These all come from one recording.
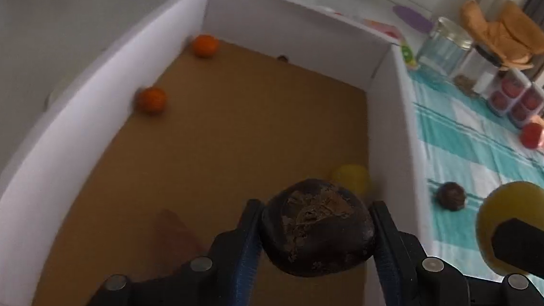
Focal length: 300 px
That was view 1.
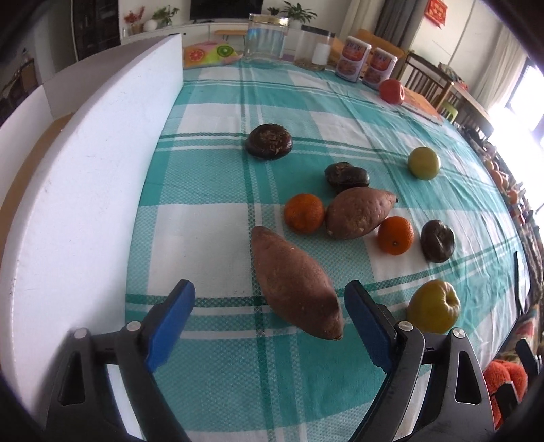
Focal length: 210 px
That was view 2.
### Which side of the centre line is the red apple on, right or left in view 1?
right

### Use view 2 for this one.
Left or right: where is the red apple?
right

